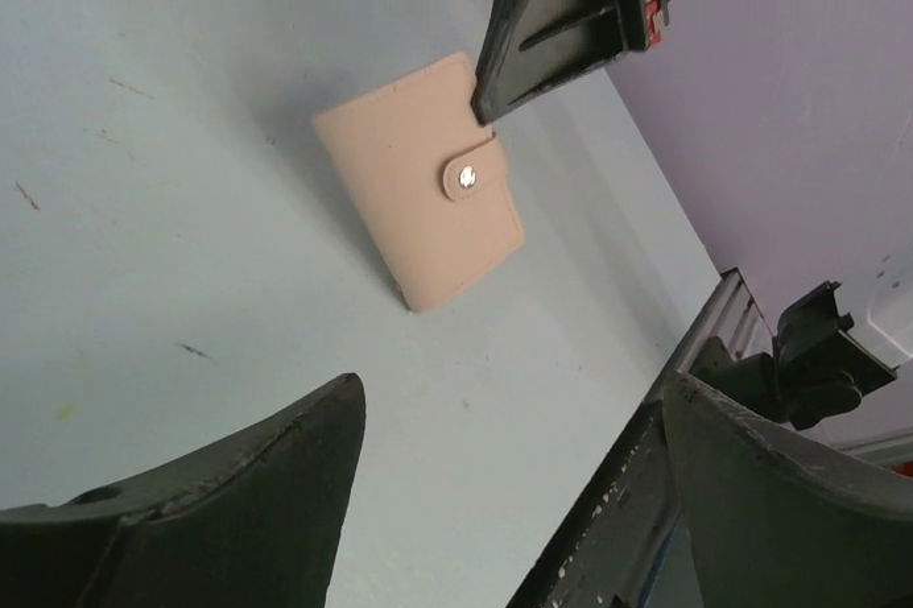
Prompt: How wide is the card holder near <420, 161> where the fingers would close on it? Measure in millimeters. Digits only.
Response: 75

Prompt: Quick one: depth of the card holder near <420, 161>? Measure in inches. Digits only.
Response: 10.0

